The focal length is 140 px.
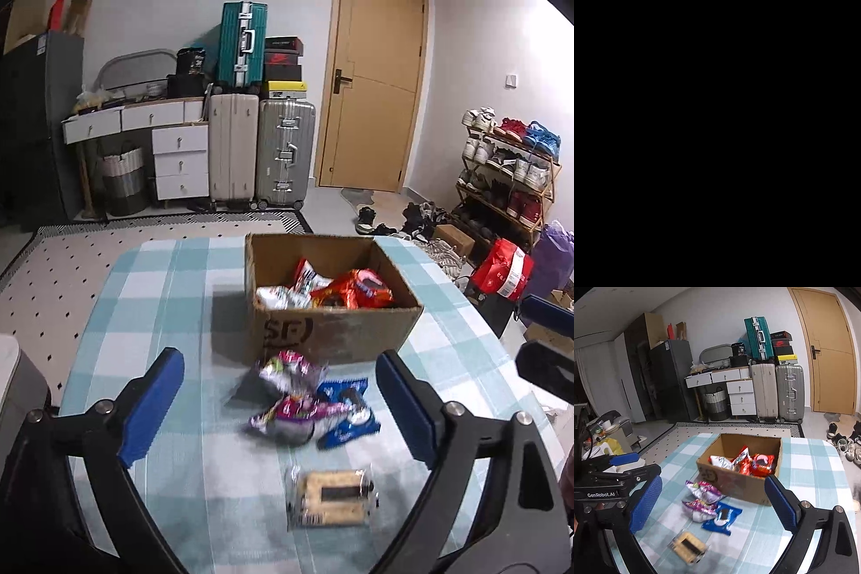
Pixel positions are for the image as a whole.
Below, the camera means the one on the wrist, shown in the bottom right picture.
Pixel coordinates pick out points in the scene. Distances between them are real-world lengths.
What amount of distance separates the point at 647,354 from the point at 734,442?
2.890 metres

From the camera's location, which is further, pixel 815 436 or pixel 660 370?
pixel 660 370

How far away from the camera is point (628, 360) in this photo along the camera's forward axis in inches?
100.37

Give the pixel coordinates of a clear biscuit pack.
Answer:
[688,547]

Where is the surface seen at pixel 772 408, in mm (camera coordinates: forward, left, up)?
(1963, -853, 351)

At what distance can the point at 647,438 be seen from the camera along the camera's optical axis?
2355 mm

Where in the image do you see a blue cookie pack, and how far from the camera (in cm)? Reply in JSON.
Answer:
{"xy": [723, 517], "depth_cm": 27.9}

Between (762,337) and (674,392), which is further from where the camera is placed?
(674,392)

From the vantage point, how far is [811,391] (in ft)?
6.255

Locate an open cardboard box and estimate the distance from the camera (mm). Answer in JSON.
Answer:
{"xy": [736, 481], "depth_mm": 324}

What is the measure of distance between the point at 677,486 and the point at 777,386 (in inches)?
74.61

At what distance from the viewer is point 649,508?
7.5 centimetres

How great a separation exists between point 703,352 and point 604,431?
2086mm

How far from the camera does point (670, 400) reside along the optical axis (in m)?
2.520

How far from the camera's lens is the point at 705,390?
8.058ft

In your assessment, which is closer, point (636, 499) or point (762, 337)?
point (636, 499)

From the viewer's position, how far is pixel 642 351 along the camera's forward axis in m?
2.280

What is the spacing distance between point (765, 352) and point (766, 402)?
785 millimetres

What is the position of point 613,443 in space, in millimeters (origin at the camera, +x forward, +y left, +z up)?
(818, 808, -86)

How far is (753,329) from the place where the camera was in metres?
1.527
